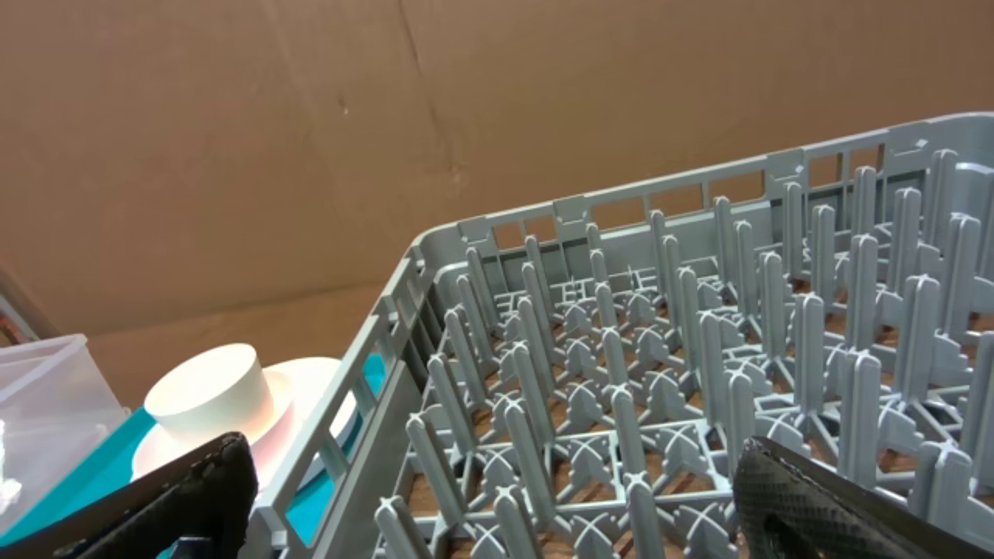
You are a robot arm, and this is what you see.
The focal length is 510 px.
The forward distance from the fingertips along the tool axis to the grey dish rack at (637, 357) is twenty-four centimetres.
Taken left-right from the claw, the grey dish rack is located eleven centimetres to the right.
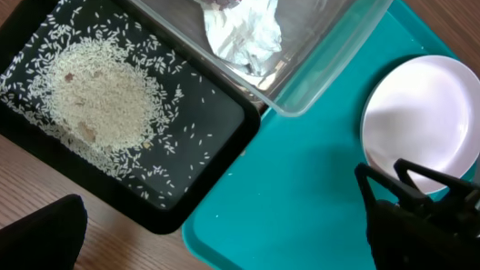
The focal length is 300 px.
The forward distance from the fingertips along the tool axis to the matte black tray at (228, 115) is twenty-five centimetres.
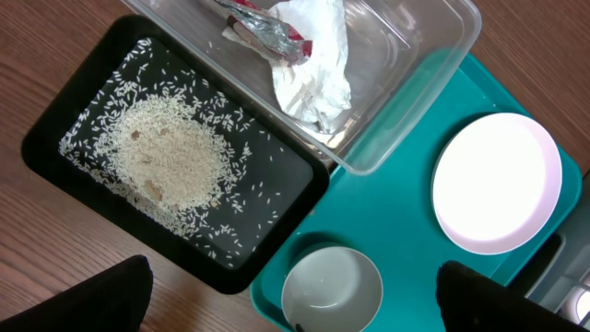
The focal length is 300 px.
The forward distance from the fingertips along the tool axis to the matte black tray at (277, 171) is twenty-five centimetres.
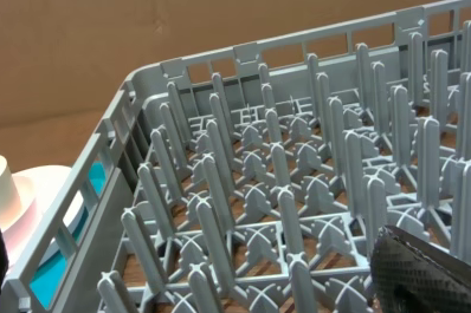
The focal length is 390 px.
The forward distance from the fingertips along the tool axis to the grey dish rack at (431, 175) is seventeen centimetres.
